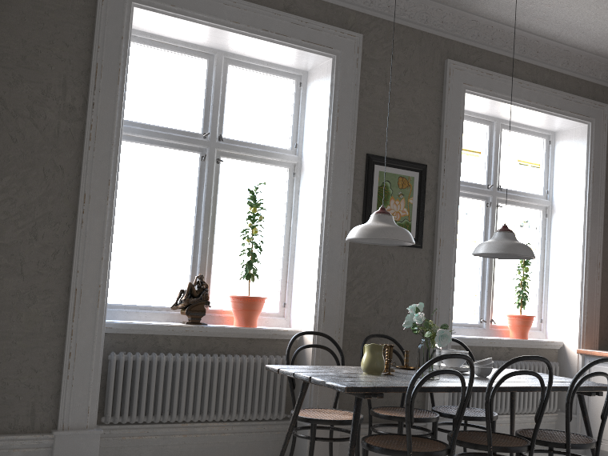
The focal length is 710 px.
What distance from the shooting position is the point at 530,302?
1087 cm

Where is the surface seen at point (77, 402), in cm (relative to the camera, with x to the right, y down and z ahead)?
(-126, 97, 397)

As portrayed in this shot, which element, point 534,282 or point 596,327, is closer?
point 596,327

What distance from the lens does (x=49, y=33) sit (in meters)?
4.05

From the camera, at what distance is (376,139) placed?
16.4ft

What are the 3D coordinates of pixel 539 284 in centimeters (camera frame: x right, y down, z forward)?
(209, 50, 617)

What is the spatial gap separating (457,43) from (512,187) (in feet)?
19.3

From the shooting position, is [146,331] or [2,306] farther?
[146,331]

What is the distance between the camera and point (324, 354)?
4686mm

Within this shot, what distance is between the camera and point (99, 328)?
405 centimetres

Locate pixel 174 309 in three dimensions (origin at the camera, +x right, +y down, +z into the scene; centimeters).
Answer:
(-83, 52, 457)

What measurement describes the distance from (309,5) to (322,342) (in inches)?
88.9

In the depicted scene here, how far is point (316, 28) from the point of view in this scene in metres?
4.80

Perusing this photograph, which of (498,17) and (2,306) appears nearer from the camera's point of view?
(2,306)

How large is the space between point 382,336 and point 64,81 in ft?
8.28

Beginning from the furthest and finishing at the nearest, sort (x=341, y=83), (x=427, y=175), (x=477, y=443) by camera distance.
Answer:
(x=427, y=175), (x=341, y=83), (x=477, y=443)

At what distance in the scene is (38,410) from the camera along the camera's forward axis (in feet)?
12.8

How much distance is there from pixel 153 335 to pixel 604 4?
3.79 metres

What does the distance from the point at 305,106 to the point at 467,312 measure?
19.8 ft

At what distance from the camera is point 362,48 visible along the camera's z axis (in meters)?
4.99

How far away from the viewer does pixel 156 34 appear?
4.69m

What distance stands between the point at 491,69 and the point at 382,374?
9.27ft

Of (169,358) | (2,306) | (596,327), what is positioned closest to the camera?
(2,306)
